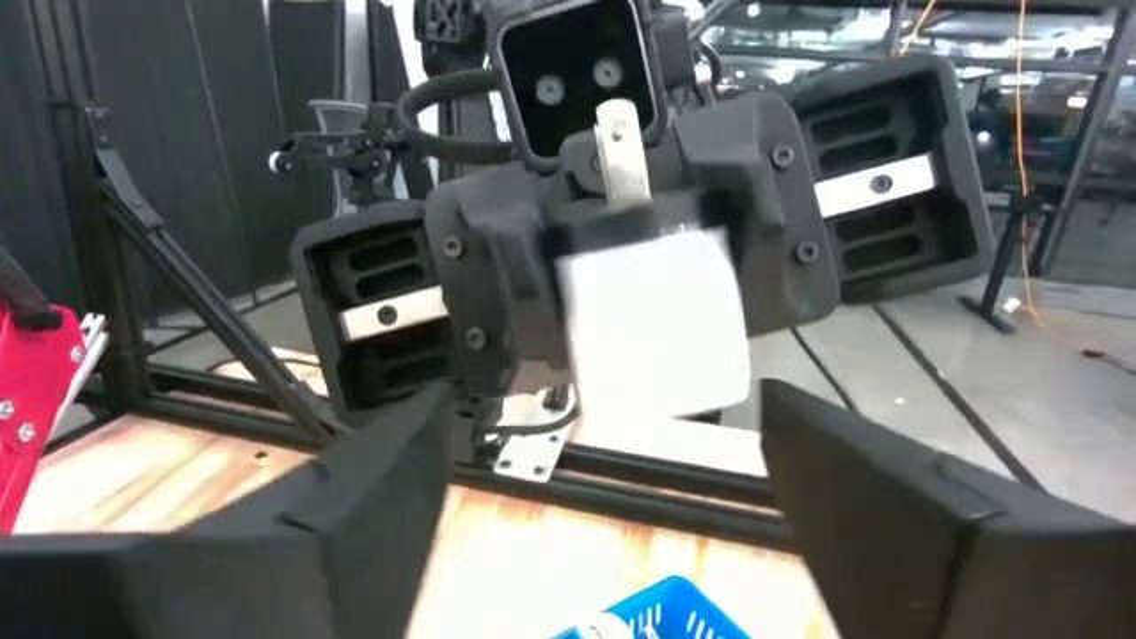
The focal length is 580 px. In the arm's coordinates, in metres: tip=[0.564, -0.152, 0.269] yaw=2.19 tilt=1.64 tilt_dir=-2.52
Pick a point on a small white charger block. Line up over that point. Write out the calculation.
Small white charger block: at (652, 300)
Spot straight below the gripper: (620, 414)
Offset right in the image ≈ 0.002 m
Offset up in the image ≈ -0.006 m (measured parallel to the ground, though from here the point appears above the landing spot)
Image right, in the arm's axes = (cos(yaw), sin(yaw)) = (cos(2.19), sin(2.19)) = (-0.580, 0.814)
Image up, in the arm's axes = (-sin(yaw), cos(yaw)) = (-0.814, -0.580)
Move = offset right × image right + offset up × image up = 0.002 × (-0.580, 0.814) + (-0.006) × (-0.814, -0.580) = (0.004, 0.005) m
New position = tip + move = (0.564, -0.152) + (0.004, 0.005) = (0.568, -0.147) m
Distance to move = √(0.004² + 0.005²) = 0.006 m
Lined up already (within 0.02 m)? 0.006 < 0.02, so yes
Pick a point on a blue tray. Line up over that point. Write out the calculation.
Blue tray: at (668, 606)
Spot straight below the gripper: (620, 414)
Offset right in the image ≈ 0.065 m
Offset up in the image ≈ 0.179 m (measured parallel to the ground, though from here the point appears below the landing spot)
Image right, in the arm's axes = (cos(yaw), sin(yaw)) = (cos(2.19), sin(2.19)) = (-0.580, 0.814)
Image up, in the arm's axes = (-sin(yaw), cos(yaw)) = (-0.814, -0.580)
Move = offset right × image right + offset up × image up = 0.065 × (-0.580, 0.814) + 0.179 × (-0.814, -0.580) = (-0.183, -0.051) m
New position = tip + move = (0.564, -0.152) + (-0.183, -0.051) = (0.381, -0.203) m
Distance to move = √((-0.183)² + (-0.051)²) = 0.190 m
Lined up already (within 0.02 m)? 0.190 ≥ 0.02, so no
